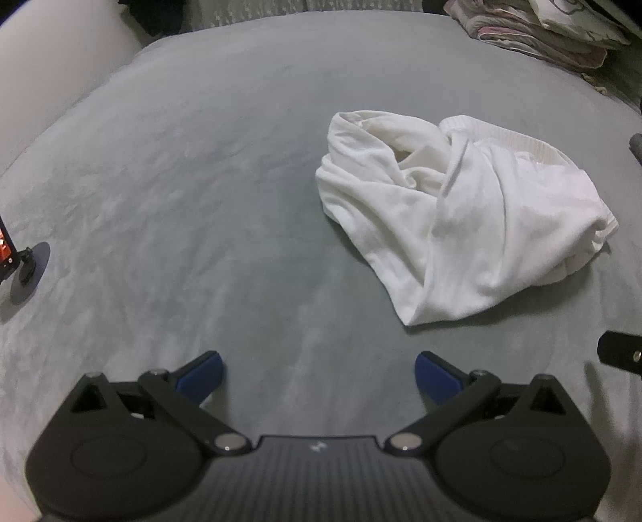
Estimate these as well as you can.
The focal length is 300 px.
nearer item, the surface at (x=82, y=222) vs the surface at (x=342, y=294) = the surface at (x=342, y=294)
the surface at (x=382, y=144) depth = 18.8cm
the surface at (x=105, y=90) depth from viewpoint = 64.6cm
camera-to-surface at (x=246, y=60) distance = 48.4cm
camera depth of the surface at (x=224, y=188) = 24.9cm
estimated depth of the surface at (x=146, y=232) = 23.1cm
